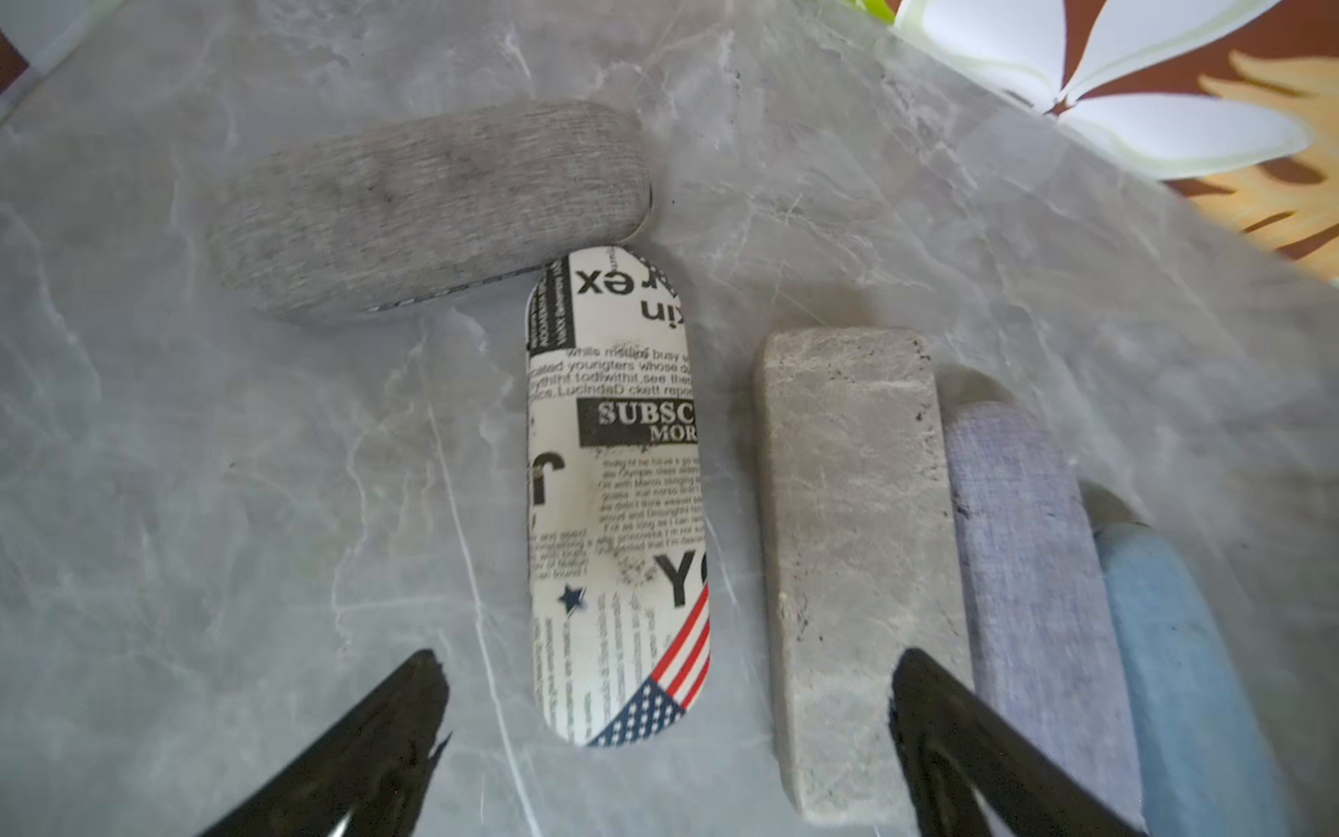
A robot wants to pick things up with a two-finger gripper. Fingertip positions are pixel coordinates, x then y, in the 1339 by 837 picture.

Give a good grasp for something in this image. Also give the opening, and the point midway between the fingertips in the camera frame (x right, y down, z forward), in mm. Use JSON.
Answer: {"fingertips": [[504, 485], [717, 470]], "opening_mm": 82, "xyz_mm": [-20, 23, 181]}

